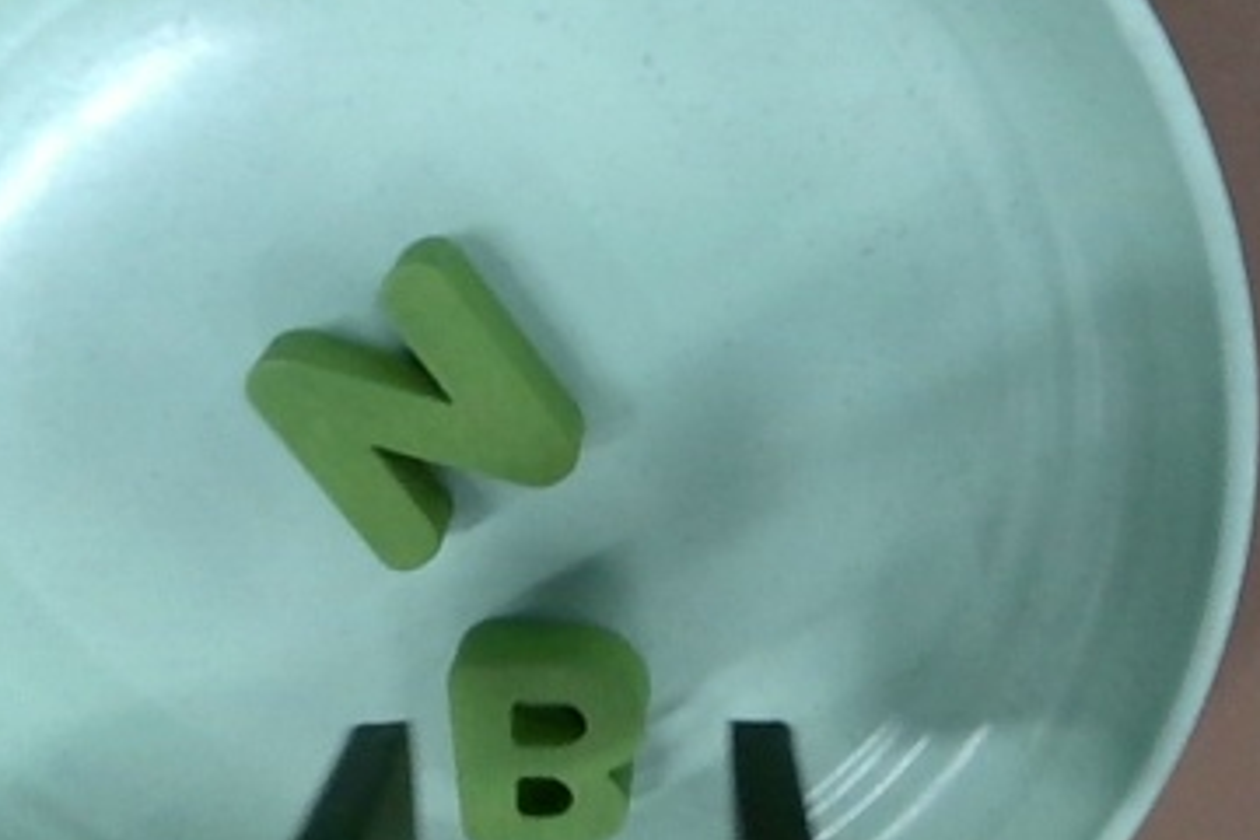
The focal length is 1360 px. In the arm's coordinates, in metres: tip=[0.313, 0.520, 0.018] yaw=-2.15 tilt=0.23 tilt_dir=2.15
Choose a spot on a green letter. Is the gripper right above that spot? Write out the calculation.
Green letter: at (547, 694)
Where the gripper would land: (576, 759)
Gap right in the picture ≈ -0.003 m
Gap up in the picture ≈ 0.010 m
Picture right, in the arm's axes = (cos(yaw), sin(yaw)) = (cos(-2.15), sin(-2.15)) = (-0.547, -0.837)
Picture up, in the arm's axes = (-sin(yaw), cos(yaw)) = (0.837, -0.547)
Move = gap right * picture right + gap up * picture up = -0.003 * (-0.547, -0.837) + 0.010 * (0.837, -0.547) = (0.010, -0.003) m
New position = tip + move = (0.313, 0.520) + (0.010, -0.003) = (0.323, 0.517) m
Length of the move = sqrt(0.010^2 + (-0.003)^2) = 0.010 m
Lined up (within 0.02 m)? 0.010 < 0.02, so yes
